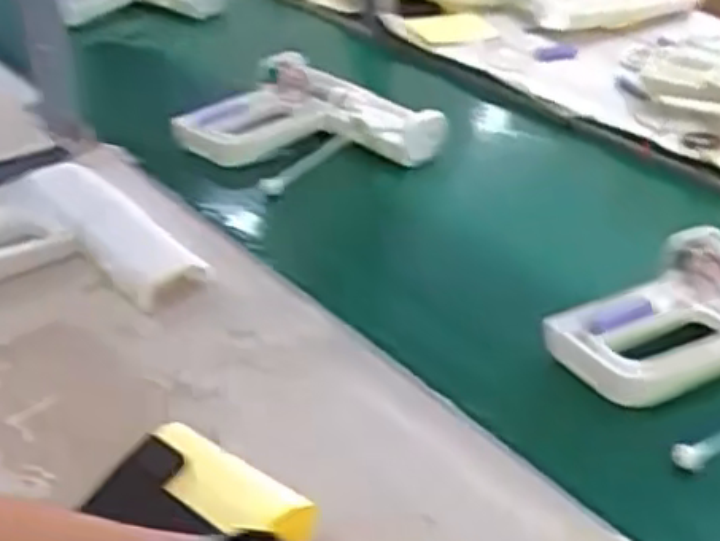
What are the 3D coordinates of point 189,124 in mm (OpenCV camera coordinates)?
(-173, -148, 998)

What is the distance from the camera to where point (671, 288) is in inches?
28.99

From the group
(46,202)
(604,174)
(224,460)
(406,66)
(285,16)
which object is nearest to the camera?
(224,460)

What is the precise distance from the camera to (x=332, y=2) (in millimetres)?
1360

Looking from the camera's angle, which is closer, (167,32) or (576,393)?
(576,393)

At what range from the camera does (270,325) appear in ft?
2.333

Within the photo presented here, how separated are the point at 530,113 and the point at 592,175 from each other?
0.545 feet

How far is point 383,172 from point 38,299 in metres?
0.364

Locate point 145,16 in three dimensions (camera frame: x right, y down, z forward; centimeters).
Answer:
(-28.7, -33.8, 131.2)

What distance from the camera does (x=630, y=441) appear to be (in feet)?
2.149

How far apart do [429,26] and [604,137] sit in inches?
17.09

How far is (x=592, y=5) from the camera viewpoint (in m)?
1.380

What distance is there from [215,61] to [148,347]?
0.595 m

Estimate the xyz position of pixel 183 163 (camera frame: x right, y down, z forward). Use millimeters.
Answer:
(-178, -108, 989)

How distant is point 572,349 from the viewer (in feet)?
2.253

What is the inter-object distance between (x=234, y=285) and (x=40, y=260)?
0.160 meters

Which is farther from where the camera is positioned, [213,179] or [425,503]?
[213,179]

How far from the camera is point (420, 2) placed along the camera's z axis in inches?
51.29

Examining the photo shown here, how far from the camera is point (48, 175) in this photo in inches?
33.30

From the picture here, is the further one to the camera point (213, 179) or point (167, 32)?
point (167, 32)

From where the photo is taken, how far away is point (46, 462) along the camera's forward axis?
0.604 metres

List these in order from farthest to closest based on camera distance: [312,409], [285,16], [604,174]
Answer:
[285,16]
[604,174]
[312,409]

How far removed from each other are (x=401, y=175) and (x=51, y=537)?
618 millimetres
